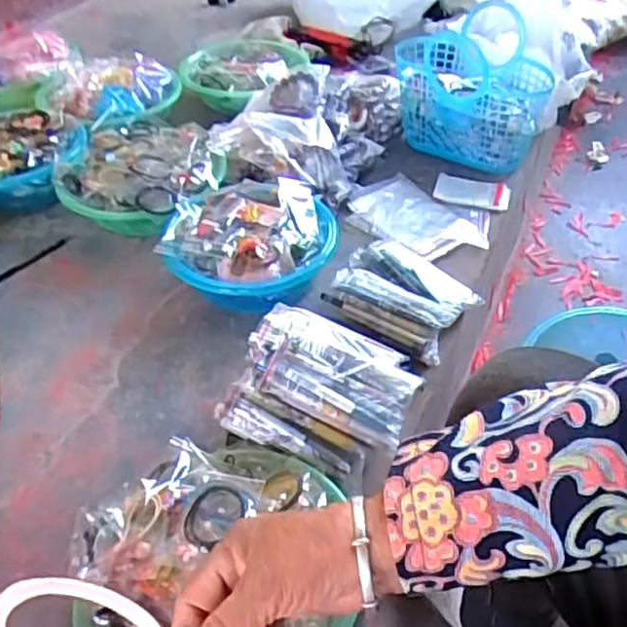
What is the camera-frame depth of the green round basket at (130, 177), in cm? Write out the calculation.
Edge pixels: (53, 174), (227, 174)
Actual size across the view: about 26.8 cm
Apparent size = 227 - 53 = 174 px
Focal length: about 670 px
Distance from the camera = focal length * actual size / apparent size = 670 * 26.8 / 174 = 103.2 cm
